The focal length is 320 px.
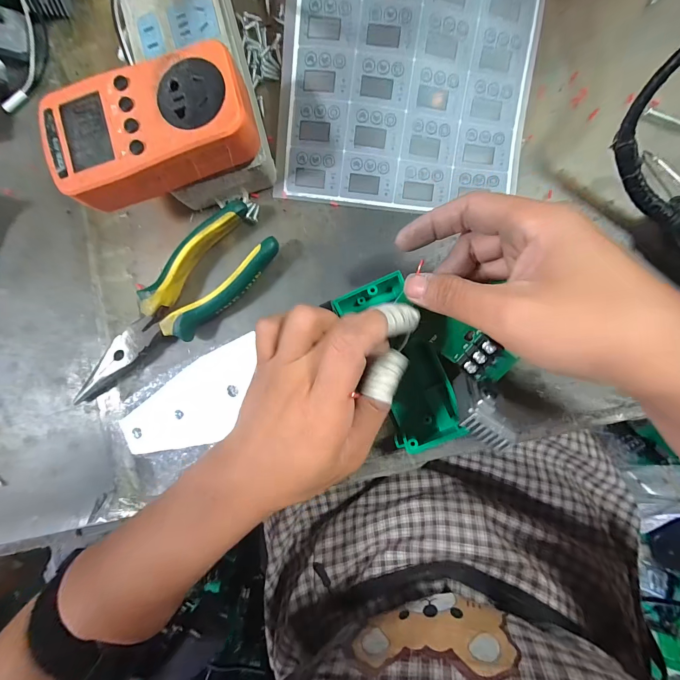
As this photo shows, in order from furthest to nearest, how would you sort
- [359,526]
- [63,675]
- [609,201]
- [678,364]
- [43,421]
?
[359,526] → [43,421] → [609,201] → [63,675] → [678,364]

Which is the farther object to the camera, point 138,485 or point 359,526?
point 359,526

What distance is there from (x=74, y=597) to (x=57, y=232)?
0.863ft

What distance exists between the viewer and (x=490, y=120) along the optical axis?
9.45 inches

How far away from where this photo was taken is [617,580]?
0.294m

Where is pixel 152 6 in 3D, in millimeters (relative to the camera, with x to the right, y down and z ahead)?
(-134, -239, 231)

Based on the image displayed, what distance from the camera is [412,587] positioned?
11.07 inches

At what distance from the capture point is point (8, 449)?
265mm

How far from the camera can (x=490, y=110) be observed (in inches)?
9.42

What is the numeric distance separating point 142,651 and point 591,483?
1.436 feet

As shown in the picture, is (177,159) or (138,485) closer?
(177,159)

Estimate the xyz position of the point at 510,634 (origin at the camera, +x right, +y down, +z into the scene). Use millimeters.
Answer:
(105, 180, 197)

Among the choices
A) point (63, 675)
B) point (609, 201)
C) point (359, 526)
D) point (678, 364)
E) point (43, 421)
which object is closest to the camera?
point (678, 364)

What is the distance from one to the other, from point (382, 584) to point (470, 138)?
37.4cm

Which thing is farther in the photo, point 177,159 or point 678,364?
point 177,159

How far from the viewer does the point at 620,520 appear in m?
0.341

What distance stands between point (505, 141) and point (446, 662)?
344 millimetres

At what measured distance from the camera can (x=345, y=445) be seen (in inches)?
6.90

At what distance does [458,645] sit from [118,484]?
0.873 feet

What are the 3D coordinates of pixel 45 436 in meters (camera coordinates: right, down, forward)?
(-0.240, 0.079, 0.263)

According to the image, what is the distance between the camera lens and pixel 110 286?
0.260 m

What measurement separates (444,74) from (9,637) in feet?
1.503

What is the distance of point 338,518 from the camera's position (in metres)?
0.341
